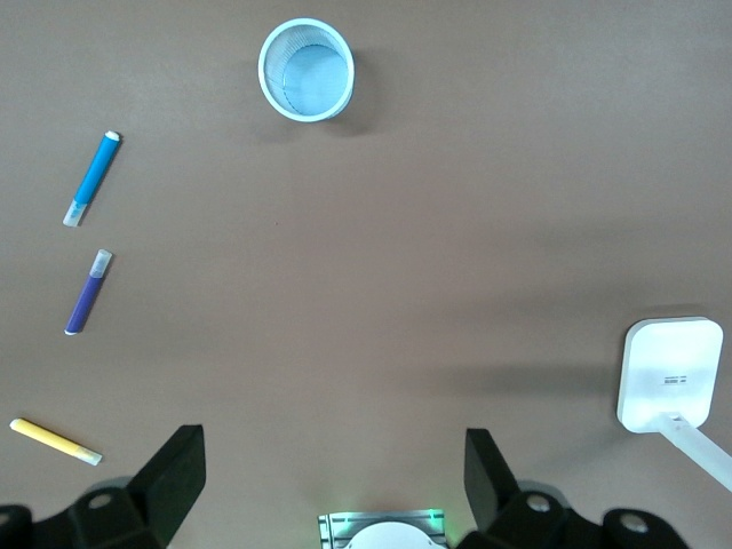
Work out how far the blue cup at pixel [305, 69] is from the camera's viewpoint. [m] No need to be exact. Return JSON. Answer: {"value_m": 0.50}
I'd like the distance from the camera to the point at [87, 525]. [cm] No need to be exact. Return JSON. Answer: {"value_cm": 10}
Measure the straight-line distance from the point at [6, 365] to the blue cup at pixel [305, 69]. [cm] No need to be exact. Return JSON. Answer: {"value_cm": 58}
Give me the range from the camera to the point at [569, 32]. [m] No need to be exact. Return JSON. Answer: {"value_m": 0.49}
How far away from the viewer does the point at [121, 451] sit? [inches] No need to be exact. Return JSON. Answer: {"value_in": 26}
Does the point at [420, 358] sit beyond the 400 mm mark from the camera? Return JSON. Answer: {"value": true}
